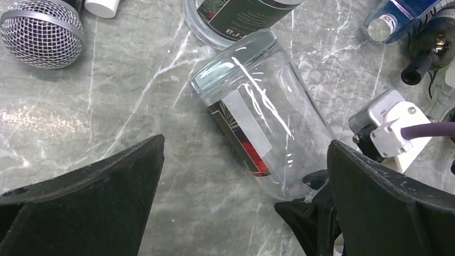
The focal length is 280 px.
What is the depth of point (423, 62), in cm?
44.1
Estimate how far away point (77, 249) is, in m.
0.078
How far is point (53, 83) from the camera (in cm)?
23.1
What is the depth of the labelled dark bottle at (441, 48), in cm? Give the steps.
Actual size ≈ 7.1 cm
Edge pixels: (422, 30), (452, 59)
Size in the image = √((452 − 422)² + (59 − 30)²) = 42 px
Distance = focal length × actual size / size in the image = 280 × 7.1 / 42 = 47.3 cm
